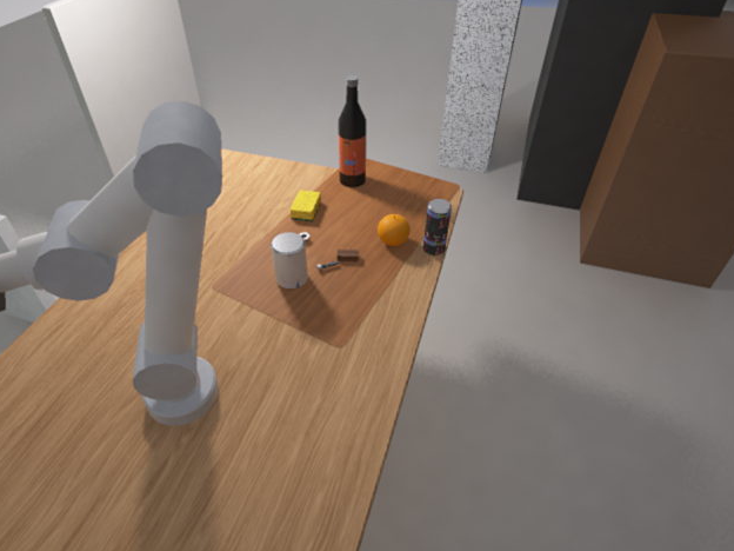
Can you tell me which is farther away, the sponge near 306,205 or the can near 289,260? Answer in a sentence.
The sponge, it's more distant.
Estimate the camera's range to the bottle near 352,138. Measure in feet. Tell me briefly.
About 4.3 feet from the camera.
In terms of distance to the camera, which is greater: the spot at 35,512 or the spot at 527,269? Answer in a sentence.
The spot at 527,269 is further away.
